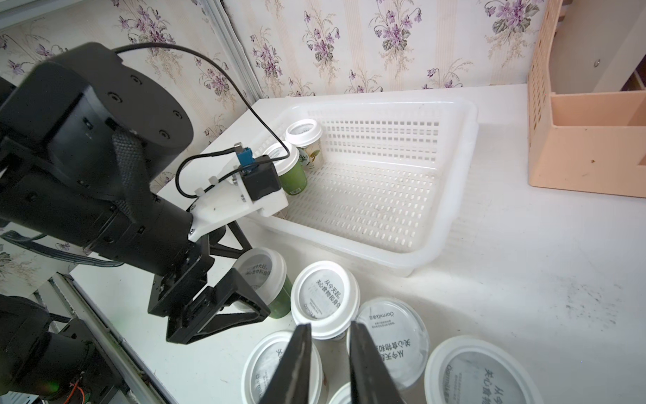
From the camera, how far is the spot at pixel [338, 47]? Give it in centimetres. 66.3
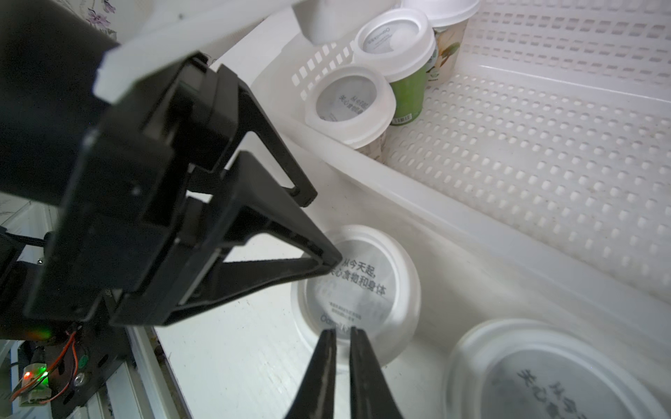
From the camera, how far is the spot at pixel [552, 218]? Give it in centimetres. 18.1
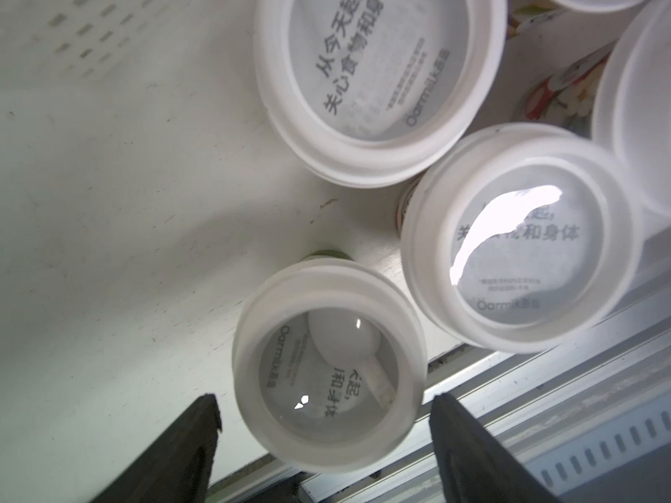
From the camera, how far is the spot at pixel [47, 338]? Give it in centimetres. 17.1
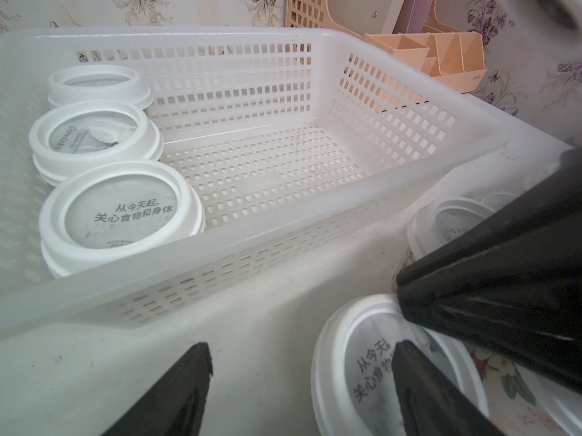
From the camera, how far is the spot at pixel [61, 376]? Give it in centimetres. 14.9
